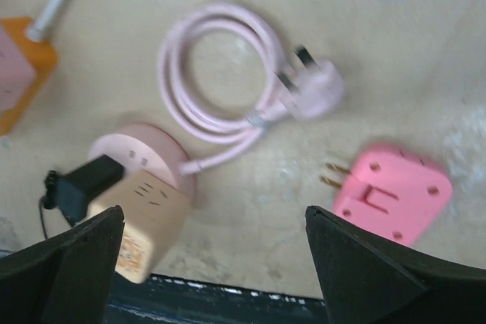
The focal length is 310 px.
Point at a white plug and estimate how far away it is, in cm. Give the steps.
Location: (155, 206)
Endpoints: (101, 195), (169, 248)
Apparent size = √((169 - 101)² + (248 - 195)²) = 86 px
Physical size ≈ 6.3 cm
Depth = focal length · physical size / apparent size = 310 · 6.3 / 86 = 22.7 cm
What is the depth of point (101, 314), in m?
0.122
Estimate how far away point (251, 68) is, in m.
0.219
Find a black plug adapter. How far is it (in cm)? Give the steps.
Location: (80, 186)
Endpoints: (60, 210), (110, 157)
Apparent size = √((110 - 60)² + (210 - 157)²) = 73 px
Physical size ≈ 5.8 cm
Depth = focal length · physical size / apparent size = 310 · 5.8 / 73 = 24.6 cm
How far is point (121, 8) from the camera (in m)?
0.241
